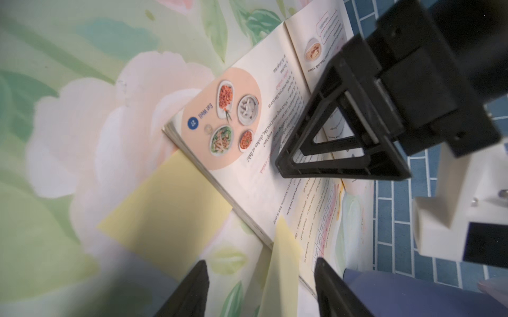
Query: aim check on the yellow sticky note near 283,261, tolerance 1 in
Result: no
Query: Work out how far the yellow sticky note near 283,261 is from the camera's viewpoint.
Result: 6 in
